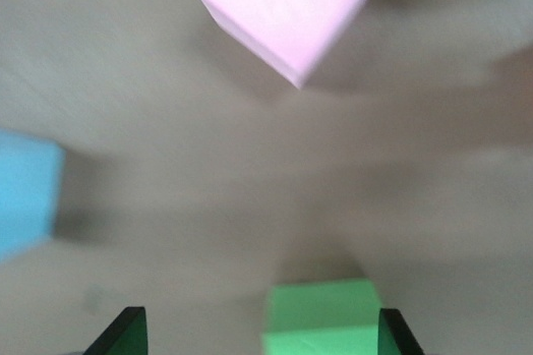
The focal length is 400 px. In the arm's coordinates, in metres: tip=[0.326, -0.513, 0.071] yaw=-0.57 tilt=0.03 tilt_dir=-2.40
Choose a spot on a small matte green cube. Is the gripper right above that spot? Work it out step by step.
Small matte green cube: pixel (324, 350)
Where the gripper would land: (271, 266)
Gap right in the picture: about 0.028 m
Gap up in the picture: about -0.024 m
Picture right, in the arm's axes = (cos(yaw), sin(yaw)) = (cos(-0.57), sin(-0.57)) = (0.842, -0.540)
Picture up, in the arm's axes = (-sin(yaw), cos(yaw)) = (0.540, 0.842)
Move = gap right * picture right + gap up * picture up = 0.028 * (0.842, -0.540) + (-0.024) * (0.540, 0.842) = (0.011, -0.035) m
New position = tip + move = (0.326, -0.513) + (0.011, -0.035) = (0.337, -0.548) m
Distance to move = sqrt(0.011^2 + (-0.035)^2) = 0.037 m
Lined up (within 0.02 m)? 0.037 >= 0.02, so no
